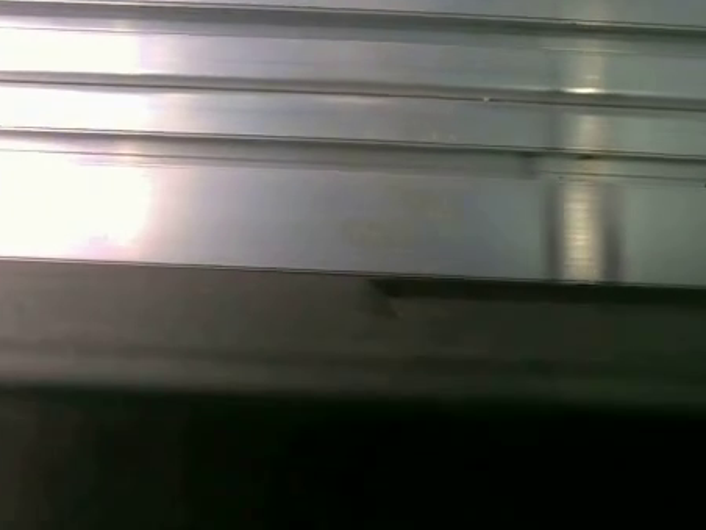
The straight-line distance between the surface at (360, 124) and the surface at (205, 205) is 6 cm.
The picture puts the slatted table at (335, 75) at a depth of 20 cm.
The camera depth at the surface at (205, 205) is 20 cm.
